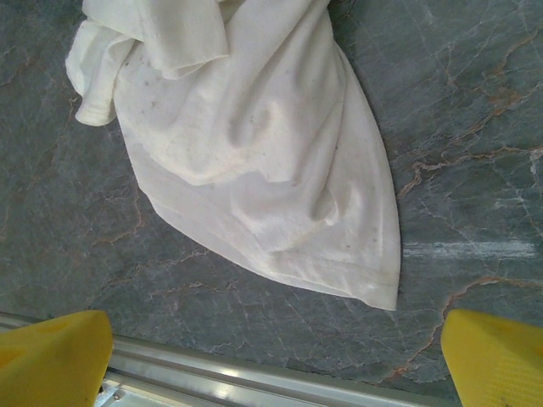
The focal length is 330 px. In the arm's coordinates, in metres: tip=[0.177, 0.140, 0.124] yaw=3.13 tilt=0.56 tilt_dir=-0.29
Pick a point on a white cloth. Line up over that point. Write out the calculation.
White cloth: pixel (253, 140)
Going straight down, the gripper lands at: (375, 214)
Gap right in the picture ~ -0.061 m
Gap up in the picture ~ 0.038 m
Picture right, in the arm's axes = (cos(yaw), sin(yaw)) = (cos(3.13), sin(3.13)) = (-1.000, 0.012)
Picture up, in the arm's axes = (-sin(yaw), cos(yaw)) = (-0.012, -1.000)
Move = gap right * picture right + gap up * picture up = -0.061 * (-1.000, 0.012) + 0.038 * (-0.012, -1.000) = (0.061, -0.039) m
New position = tip + move = (0.177, 0.140) + (0.061, -0.039) = (0.238, 0.101) m
Length of the move = sqrt(0.061**2 + (-0.039)**2) = 0.072 m
Lined up before the move (within 0.02 m)? 0.072 >= 0.02, so no
